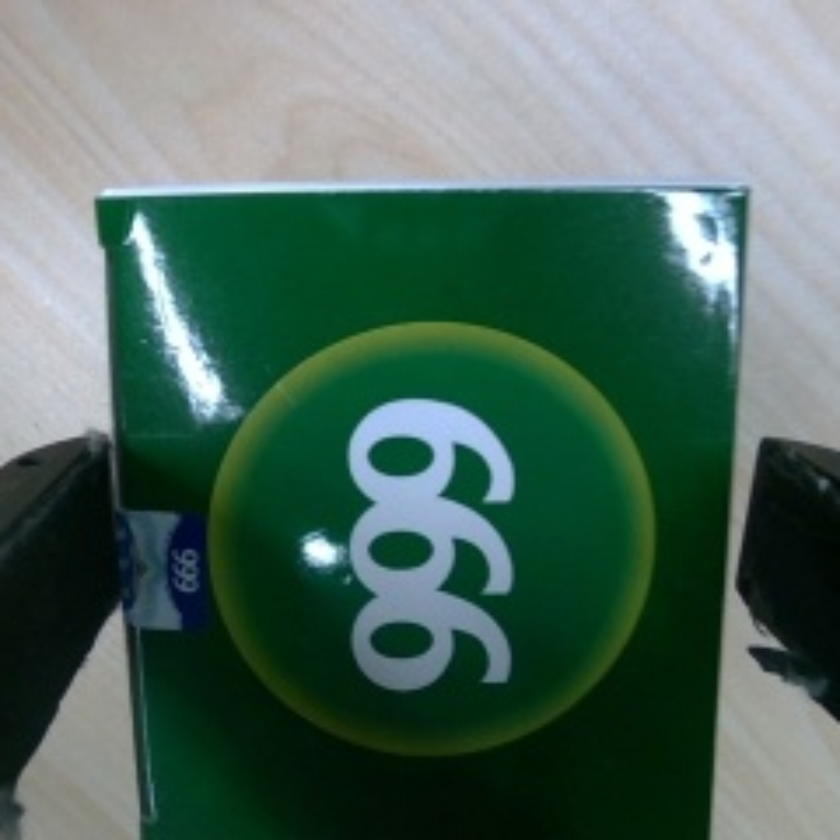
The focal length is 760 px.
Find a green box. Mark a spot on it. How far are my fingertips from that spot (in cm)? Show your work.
Where the fingertips would meet: pixel (418, 478), depth ≈ 11.2 cm
Green box: pixel (425, 351), depth ≈ 7.7 cm
Forward = object depth − fingertip depth = 7.7 − 11.2 = -3.5 cm
Right of the fingertips ≈ -0.2 cm
Down from the fingertips ≈ -1.5 cm
Total distance = √(forward² + right² + down²) = √((-3.5)² + (-0.2)² + (-1.5)²) = 3.8 cm
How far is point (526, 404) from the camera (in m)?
0.08
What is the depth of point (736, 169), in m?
0.16
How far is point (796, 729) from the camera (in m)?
0.18
